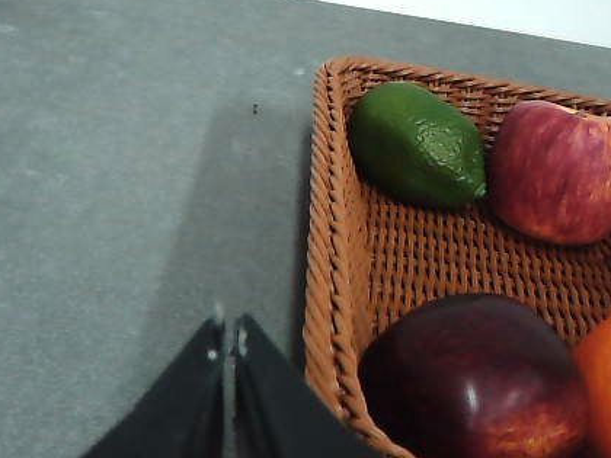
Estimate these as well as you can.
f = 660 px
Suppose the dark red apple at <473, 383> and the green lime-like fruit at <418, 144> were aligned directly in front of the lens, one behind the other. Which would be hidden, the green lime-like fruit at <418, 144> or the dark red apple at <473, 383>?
the green lime-like fruit
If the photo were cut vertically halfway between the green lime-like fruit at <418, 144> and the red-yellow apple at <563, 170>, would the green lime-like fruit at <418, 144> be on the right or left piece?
left
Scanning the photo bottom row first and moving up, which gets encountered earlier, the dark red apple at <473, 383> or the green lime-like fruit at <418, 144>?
the dark red apple
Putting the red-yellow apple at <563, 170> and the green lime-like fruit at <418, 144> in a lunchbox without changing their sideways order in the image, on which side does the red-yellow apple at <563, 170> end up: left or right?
right
